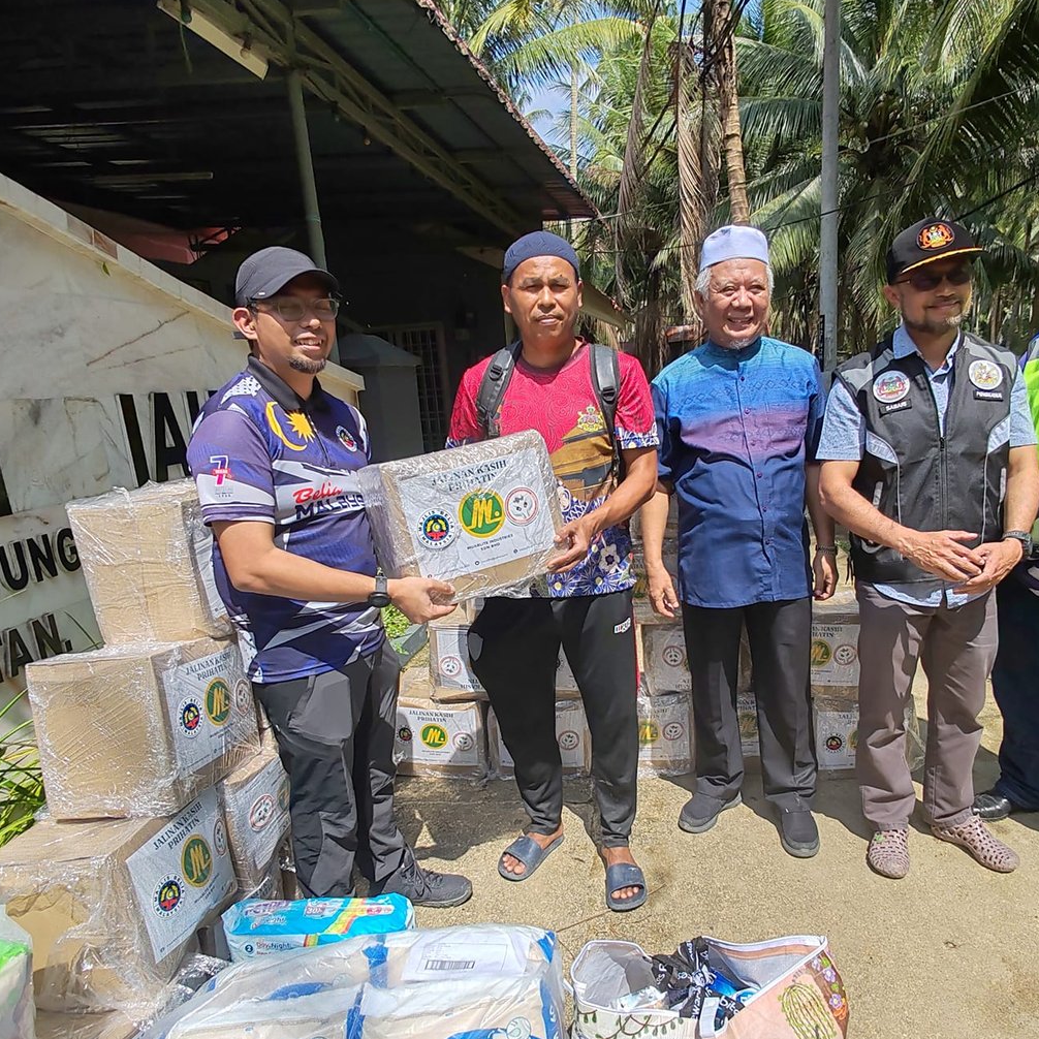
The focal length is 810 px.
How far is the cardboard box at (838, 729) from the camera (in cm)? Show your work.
Endpoints: (834, 693), (840, 770)
Physical span ≈ 34.2 cm
Apparent span = sqrt((840 - 834)^2 + (770 - 693)^2) = 77 px
Depth = focal length * physical span / apparent span = 810 * 34.2 / 77 = 359.8 cm
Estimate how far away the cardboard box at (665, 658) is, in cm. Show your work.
Endpoints: (662, 623), (668, 693)
Physical span ≈ 31.2 cm
Apparent span = sqrt((668 - 662)^2 + (693 - 623)^2) = 70 px
Depth = focal length * physical span / apparent span = 810 * 31.2 / 70 = 361.0 cm
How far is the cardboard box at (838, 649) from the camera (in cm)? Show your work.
Endpoints: (834, 621), (834, 687)
Physical span ≈ 28.4 cm
Apparent span = 687 - 621 = 66 px
Depth = focal length * physical span / apparent span = 810 * 28.4 / 66 = 348.5 cm
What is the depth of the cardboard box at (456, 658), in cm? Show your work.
Endpoints: (451, 625), (459, 701)
Physical span ≈ 34.1 cm
Apparent span = sqrt((459 - 451)^2 + (701 - 625)^2) = 76 px
Depth = focal length * physical span / apparent span = 810 * 34.1 / 76 = 363.4 cm
